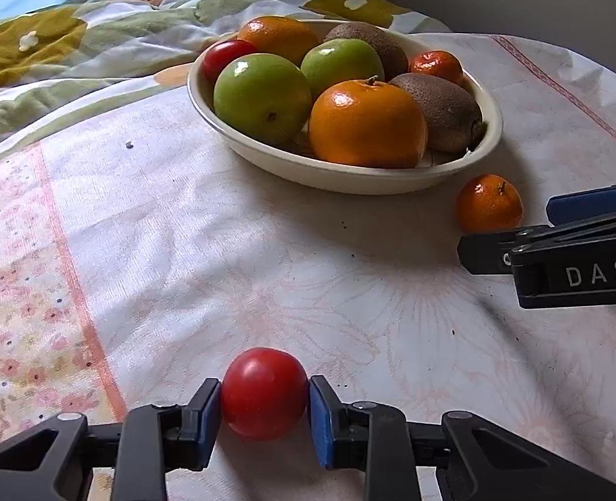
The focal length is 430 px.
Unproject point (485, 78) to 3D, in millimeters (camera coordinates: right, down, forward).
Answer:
(168, -163, 363)

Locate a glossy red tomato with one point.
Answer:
(264, 401)

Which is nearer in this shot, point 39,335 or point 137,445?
point 137,445

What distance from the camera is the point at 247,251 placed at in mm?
210

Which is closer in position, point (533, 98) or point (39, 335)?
point (39, 335)

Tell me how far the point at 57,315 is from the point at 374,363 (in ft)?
0.48

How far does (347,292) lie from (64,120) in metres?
0.56

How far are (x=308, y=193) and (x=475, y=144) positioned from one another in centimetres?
10.8

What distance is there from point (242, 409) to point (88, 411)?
7.2 cm

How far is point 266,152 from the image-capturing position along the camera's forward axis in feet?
0.67

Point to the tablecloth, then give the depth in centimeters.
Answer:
(213, 247), 21.0 centimeters

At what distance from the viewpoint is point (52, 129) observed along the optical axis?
54.6 cm

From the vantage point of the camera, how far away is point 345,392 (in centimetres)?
16.9

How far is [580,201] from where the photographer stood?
0.19m

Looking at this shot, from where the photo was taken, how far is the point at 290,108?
228 mm

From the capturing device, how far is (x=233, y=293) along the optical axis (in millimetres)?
195

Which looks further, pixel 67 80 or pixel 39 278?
pixel 67 80

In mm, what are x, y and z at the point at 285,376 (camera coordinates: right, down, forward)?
(-7, 41, 138)

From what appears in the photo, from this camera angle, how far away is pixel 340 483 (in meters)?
0.14
